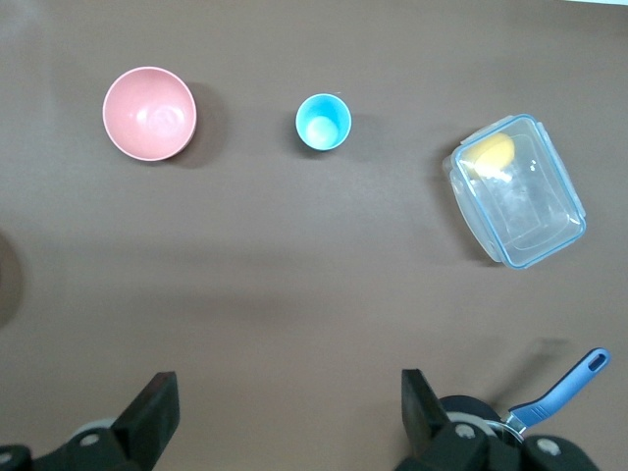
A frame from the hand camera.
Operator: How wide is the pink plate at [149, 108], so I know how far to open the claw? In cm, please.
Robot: 13.4 cm
